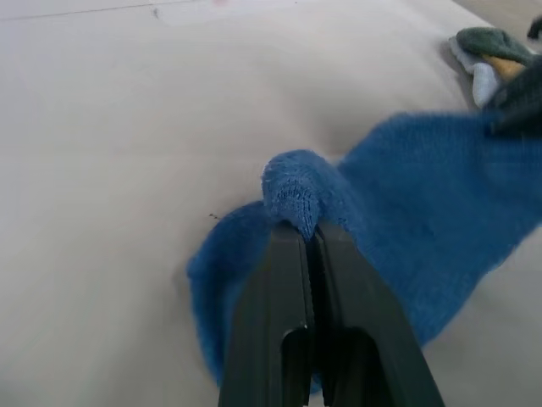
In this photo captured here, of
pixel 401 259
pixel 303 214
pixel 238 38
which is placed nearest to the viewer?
pixel 303 214

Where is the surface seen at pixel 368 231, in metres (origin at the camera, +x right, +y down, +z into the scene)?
(0.035, 0.009, 0.122)

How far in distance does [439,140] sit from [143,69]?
0.169 m

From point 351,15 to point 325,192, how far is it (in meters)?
0.277

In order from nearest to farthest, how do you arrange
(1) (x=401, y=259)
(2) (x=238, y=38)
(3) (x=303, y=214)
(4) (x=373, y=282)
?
1. (4) (x=373, y=282)
2. (3) (x=303, y=214)
3. (1) (x=401, y=259)
4. (2) (x=238, y=38)

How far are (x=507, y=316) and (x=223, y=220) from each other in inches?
4.75

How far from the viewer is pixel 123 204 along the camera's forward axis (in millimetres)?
139

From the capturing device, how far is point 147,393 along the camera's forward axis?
10.1 cm

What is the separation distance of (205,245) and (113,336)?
0.043 metres

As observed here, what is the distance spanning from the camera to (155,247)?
0.427 feet

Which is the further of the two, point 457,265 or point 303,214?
point 457,265

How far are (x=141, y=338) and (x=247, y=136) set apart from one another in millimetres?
112

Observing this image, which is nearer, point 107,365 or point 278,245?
point 278,245

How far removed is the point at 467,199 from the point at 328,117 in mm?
95

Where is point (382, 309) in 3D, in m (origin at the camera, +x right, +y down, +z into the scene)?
(0.020, 0.019, 0.061)

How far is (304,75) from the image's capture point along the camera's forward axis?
23.1cm

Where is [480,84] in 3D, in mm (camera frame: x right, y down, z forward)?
(169, -99, 266)

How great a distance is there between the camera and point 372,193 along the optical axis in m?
0.135

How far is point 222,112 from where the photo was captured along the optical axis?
0.188 metres

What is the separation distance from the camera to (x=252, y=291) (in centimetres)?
6.5

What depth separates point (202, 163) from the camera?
0.162 m

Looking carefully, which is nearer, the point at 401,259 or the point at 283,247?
the point at 283,247

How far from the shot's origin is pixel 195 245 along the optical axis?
0.133 meters
